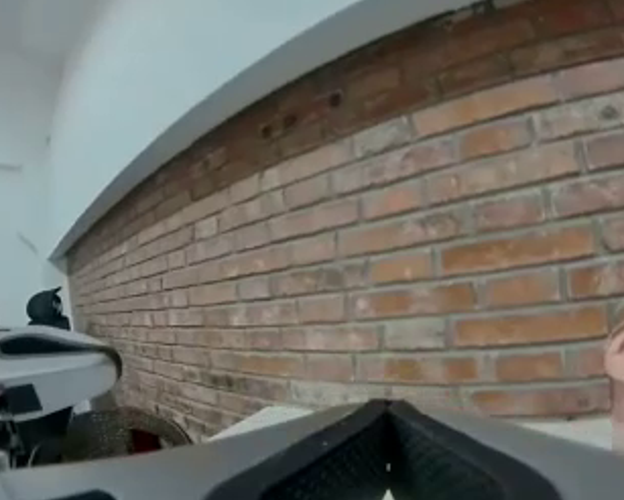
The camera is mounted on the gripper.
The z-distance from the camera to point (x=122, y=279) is 126 centimeters.
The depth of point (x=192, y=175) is 89 centimeters.
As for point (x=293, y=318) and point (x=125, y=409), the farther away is point (x=125, y=409).
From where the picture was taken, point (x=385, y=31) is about 44 centimeters away.
